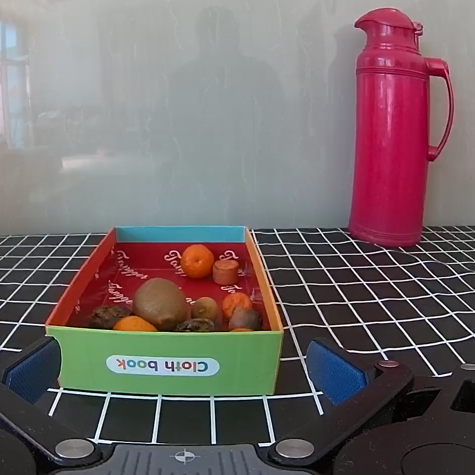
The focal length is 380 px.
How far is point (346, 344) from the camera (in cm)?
31.4
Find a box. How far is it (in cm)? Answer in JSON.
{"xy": [100, 359], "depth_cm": 25.4}
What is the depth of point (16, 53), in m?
0.575
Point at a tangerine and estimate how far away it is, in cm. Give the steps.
Position in the image: (198, 259)
Edges: (192, 278), (202, 244)
Size in the image = sqrt((202 - 192)**2 + (278 - 244)**2) = 35 px
Actual size ~ 4.1 cm
Depth = focal length * actual size / size in the image = 380 * 4.1 / 35 = 44.5 cm
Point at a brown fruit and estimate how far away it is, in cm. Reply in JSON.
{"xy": [158, 303], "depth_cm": 32.0}
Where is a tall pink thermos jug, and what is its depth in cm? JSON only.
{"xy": [392, 76], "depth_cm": 45.9}
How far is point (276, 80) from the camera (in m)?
0.583
